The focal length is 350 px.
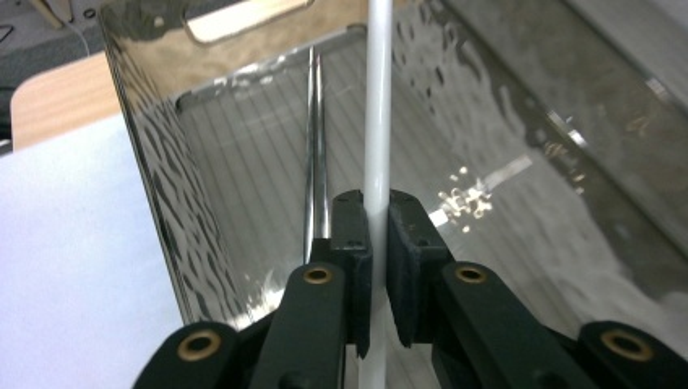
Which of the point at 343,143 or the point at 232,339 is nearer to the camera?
the point at 232,339

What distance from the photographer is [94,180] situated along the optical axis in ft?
0.730

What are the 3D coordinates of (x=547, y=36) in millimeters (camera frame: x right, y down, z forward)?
(103, -80, 176)

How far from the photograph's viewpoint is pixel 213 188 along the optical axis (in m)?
0.213

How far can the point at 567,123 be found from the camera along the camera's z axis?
0.185 m

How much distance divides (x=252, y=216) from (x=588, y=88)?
0.184 metres

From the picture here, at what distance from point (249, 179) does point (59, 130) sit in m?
0.169

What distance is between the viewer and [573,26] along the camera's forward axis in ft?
0.525

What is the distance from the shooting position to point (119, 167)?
0.225 m

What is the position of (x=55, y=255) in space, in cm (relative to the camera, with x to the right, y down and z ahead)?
(-16.7, 3.5, 20.3)

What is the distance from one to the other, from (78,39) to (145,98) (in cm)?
147.4

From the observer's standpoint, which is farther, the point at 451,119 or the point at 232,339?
the point at 451,119

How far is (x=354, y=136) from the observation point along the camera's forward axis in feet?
0.728

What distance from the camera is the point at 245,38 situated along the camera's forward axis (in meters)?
0.234

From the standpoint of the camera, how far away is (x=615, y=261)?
7.28 inches

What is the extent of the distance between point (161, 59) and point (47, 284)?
5.75 inches

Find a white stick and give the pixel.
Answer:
(378, 106)

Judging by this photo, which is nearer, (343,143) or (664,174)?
(664,174)
